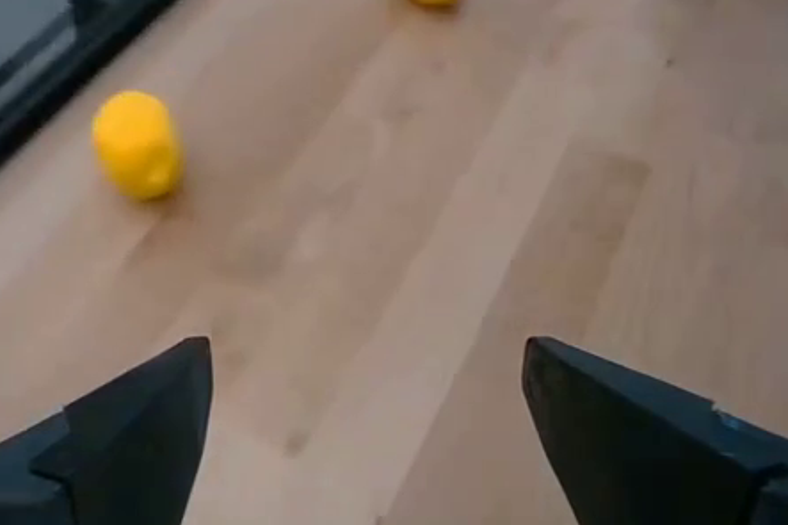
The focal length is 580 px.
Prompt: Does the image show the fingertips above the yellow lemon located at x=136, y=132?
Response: no

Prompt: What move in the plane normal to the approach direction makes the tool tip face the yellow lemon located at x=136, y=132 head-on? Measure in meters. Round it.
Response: 0.11 metres to the left / 0.02 metres up

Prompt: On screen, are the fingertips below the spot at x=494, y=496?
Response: no

